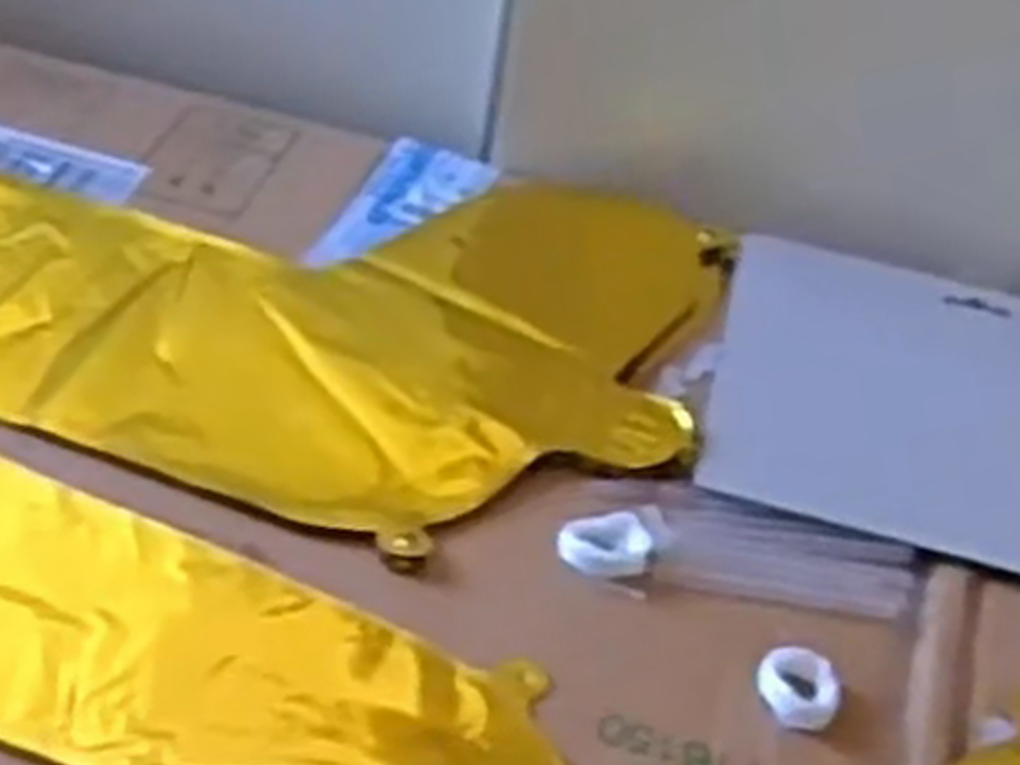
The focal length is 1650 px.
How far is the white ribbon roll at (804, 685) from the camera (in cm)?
52.4
